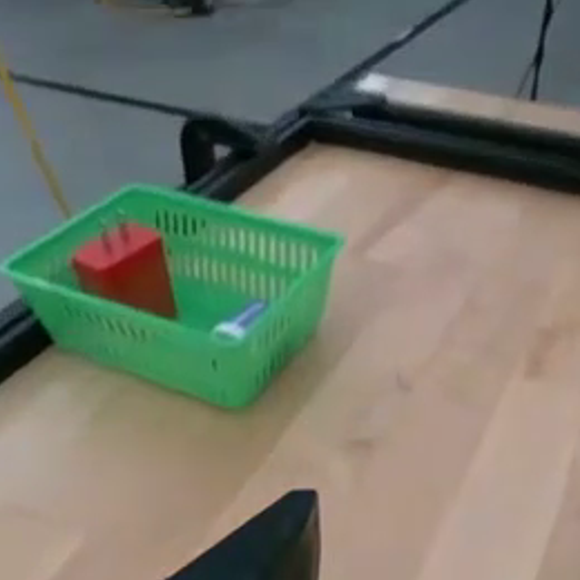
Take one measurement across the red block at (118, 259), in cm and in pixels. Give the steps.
Actual size ≈ 4.9 cm
Edge pixels: (79, 247), (168, 276)
Apparent size = √((168 − 79)² + (276 − 247)²) = 94 px
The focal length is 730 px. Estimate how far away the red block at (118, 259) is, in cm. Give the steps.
Distance = focal length × actual size ÷ apparent size = 730 × 4.9 ÷ 94 = 38.1 cm
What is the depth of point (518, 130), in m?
0.628
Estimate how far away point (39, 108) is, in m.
2.855
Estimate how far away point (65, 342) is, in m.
0.404
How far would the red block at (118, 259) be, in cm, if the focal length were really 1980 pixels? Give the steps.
Distance = focal length × actual size ÷ apparent size = 1980 × 4.9 ÷ 94 = 103.2 cm
